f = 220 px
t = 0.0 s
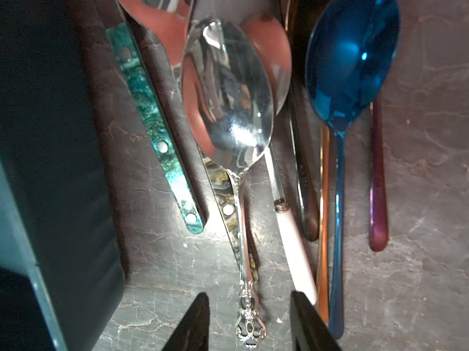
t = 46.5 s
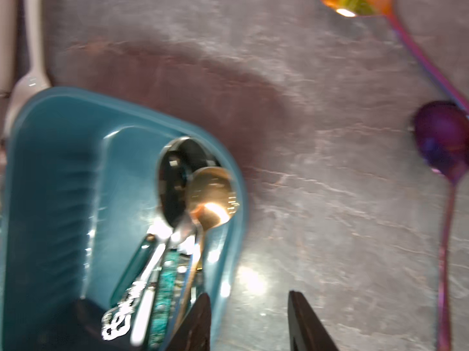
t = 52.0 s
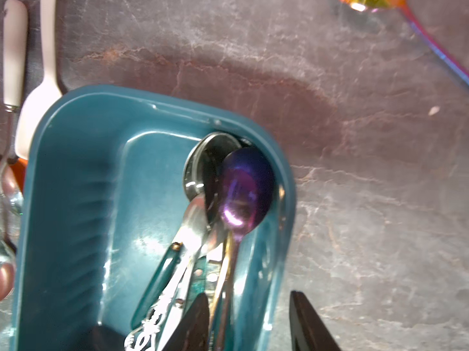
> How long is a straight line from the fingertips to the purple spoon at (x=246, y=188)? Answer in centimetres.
7.0
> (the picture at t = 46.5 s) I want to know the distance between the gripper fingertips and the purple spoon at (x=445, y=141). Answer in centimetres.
17.1
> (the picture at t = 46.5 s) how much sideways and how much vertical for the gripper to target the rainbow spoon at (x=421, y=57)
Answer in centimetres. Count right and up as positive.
(+12.5, +9.4)
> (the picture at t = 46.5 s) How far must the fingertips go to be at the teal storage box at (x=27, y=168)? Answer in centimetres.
18.0
